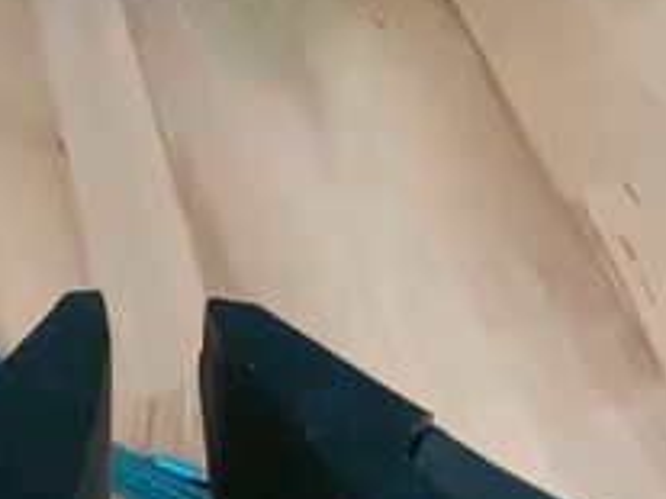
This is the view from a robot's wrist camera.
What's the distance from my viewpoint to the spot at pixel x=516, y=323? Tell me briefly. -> Approximately 39.4 centimetres.
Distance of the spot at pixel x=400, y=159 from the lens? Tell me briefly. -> It's about 43.3 centimetres away.
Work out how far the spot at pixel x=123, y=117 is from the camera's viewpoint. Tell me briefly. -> 47.8 centimetres.
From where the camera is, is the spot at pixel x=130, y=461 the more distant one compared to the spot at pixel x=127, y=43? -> No.
